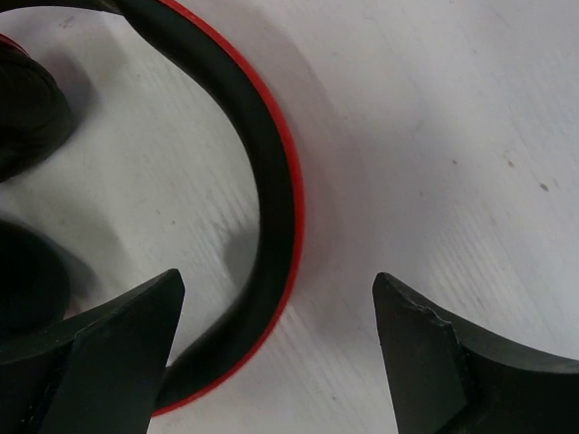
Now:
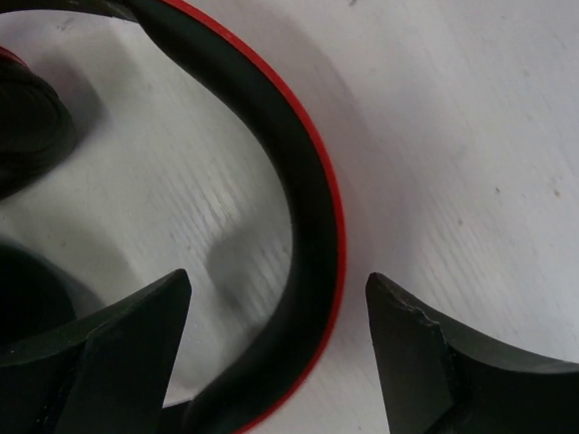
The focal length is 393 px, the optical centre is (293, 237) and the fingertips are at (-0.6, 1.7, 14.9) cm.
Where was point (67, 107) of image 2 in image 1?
[64, 93]
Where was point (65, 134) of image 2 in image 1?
[61, 114]
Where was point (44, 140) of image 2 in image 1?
[41, 117]
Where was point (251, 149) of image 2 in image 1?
[227, 130]
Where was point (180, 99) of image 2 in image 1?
[164, 85]
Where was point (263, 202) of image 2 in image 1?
[240, 179]
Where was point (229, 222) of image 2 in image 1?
[209, 199]
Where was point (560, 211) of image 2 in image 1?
[516, 181]
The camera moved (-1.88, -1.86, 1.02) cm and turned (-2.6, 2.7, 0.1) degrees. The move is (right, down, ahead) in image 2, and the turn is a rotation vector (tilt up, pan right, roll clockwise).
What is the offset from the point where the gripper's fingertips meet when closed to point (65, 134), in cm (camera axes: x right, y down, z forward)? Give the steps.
In image 1: (61, 114)
Lens distortion: small
Corrected for the turn = (61, 114) rotated by (2.6, -2.7, -0.1) degrees = (31, 91)
Shift in y = 91 − 134 = -43 px
Pixels from centre = 91 − 237 = -146 px
Depth = (focal length × move down − pixels from centre × move ahead) / shift = (393 × (-1.86) − (-146) × 1.02) / (-43) = (-730.98 − (-148.92)) / (-43) = -582.06 / (-43) = 13.5 cm
Right of the camera ≈ -8.0 cm
Down from the camera ≈ -3.6 cm
Offset = (right, down, depth) − fingertips = (-8.0, -3.6, 13.5) − (-0.6, 1.7, 14.9) = (-7.4, -5.3, -1.4) cm
Between the fingers? no
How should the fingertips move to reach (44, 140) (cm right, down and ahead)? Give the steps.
In image 1: (41, 117)
Lens distortion: small
Corrected for the turn = (41, 117) rotated by (2.6, -2.7, -0.1) degrees = (10, 93)
Shift in y = 93 − 140 = -47 px
Pixels from centre = 93 − 237 = -144 px
Depth = (focal length × move down − pixels from centre × move ahead) / shift = (393 × (-1.86) − (-144) × 1.02) / (-47) = (-730.98 − (-146.88)) / (-47) = -584.1 / (-47) = 12.4 cm
Right of the camera = (x − centre x) × depth / focal length = (44 − 293) × 12.4 / 393 = -7.9 cm
Down from the camera = (y − centre y) × depth / focal length = (140 − 237) × 12.4 / 393 = -3.1 cm
Offset = (right, down, depth) − fingertips = (-7.9, -3.1, 12.4) − (-0.6, 1.7, 14.9) = (-7.3, -4.8, -2.5) cm
Between the fingers? no
